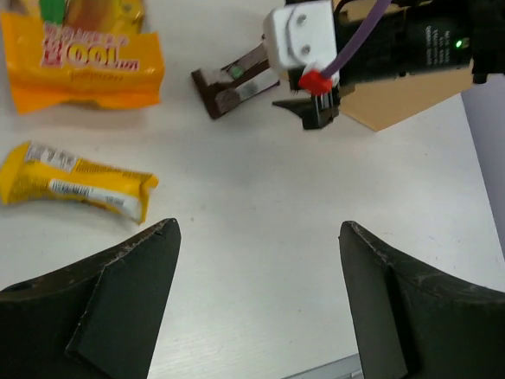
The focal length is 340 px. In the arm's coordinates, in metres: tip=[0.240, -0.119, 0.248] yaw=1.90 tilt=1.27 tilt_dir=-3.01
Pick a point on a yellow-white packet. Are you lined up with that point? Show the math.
Yellow-white packet: pixel (79, 185)
Spot straight below the gripper: (138, 270)
Gap right in the picture ≈ -0.067 m
Gap up in the picture ≈ 0.065 m
Picture right, in the arm's axes = (cos(yaw), sin(yaw)) = (cos(1.90), sin(1.90)) = (-0.323, 0.946)
Picture up, in the arm's axes = (-sin(yaw), cos(yaw)) = (-0.946, -0.323)
Move = gap right · picture right + gap up · picture up = -0.067 · (-0.323, 0.946) + 0.065 · (-0.946, -0.323) = (-0.040, -0.084) m
Goal = tip + move = (0.240, -0.119) + (-0.040, -0.084) = (0.200, -0.203) m
Distance to move = √((-0.040)² + (-0.084)²) = 0.093 m
Lined up (within 0.02 m)? 0.093 ≥ 0.02, so no
